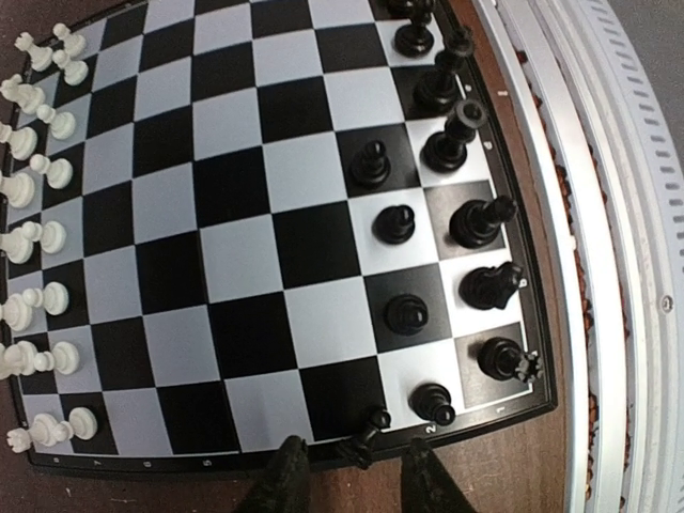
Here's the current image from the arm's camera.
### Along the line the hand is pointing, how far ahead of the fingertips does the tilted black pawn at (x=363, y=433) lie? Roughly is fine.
3 cm

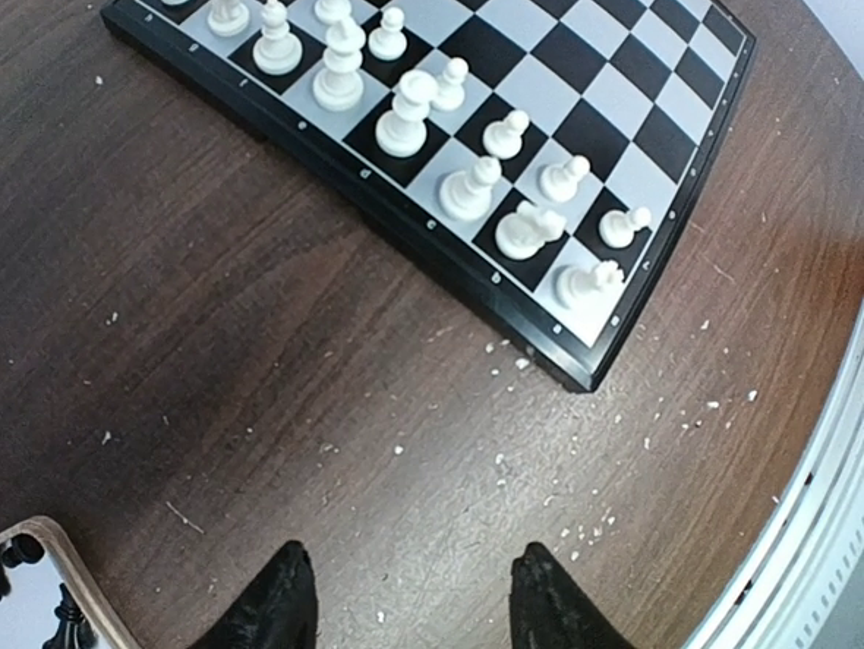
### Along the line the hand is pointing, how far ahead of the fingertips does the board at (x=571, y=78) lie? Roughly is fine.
17 cm

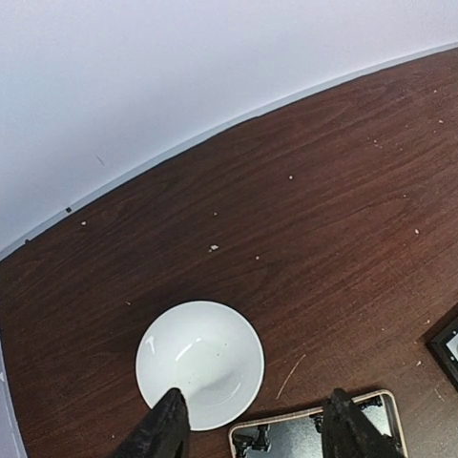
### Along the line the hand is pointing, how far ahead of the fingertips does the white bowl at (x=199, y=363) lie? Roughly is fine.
17 cm

